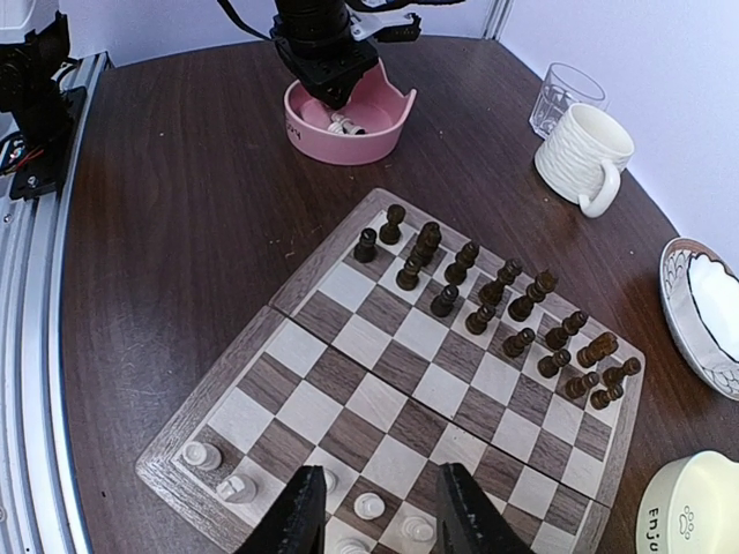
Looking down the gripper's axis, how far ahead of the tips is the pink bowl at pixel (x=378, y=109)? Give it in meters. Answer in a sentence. The approach depth from the fingertips to the pink bowl at pixel (x=378, y=109) is about 0.398 m.
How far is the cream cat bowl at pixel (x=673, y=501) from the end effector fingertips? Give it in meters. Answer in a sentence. The Euclidean distance from the gripper fingertips to the cream cat bowl at pixel (x=673, y=501) is 0.283 m.
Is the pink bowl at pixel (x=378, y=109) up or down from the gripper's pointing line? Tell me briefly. The gripper should go up.
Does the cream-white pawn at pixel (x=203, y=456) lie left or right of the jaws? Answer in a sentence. The side of the gripper that the cream-white pawn at pixel (x=203, y=456) is on is the left.
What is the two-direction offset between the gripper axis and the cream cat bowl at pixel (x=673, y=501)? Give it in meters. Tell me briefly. Go 0.229 m right and 0.157 m down.
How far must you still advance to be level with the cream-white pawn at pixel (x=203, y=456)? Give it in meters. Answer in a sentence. Counting only the direction the gripper points, the cream-white pawn at pixel (x=203, y=456) is ahead of the jaw tips by 0.070 m.
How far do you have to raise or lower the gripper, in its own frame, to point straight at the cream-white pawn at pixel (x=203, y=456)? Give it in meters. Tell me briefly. Shift 0.083 m down.
